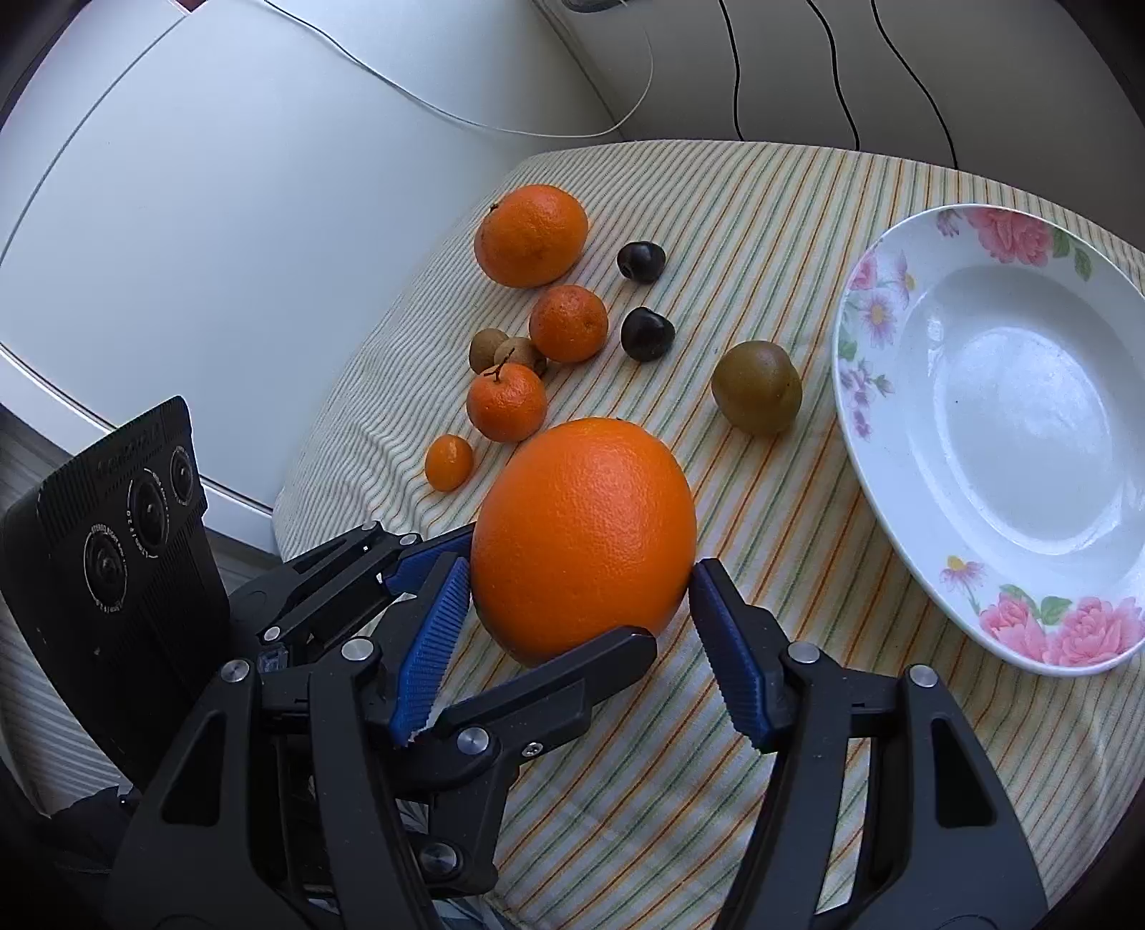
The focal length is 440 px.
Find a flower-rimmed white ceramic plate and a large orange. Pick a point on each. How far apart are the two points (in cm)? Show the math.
Flower-rimmed white ceramic plate: at (944, 453), depth ≈ 10.5 cm
Large orange: at (586, 524), depth ≈ 10.0 cm
Offset in the image plane ≈ 11.8 cm
Depth offset = 10.5 − 10.0 = 0.5 cm
Total distance = √(offset in the image plane² + depth offset²) = √(11.8² + 0.5²) = 11.8 cm
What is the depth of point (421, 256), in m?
0.379
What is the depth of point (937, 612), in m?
0.093
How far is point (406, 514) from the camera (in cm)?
22.6
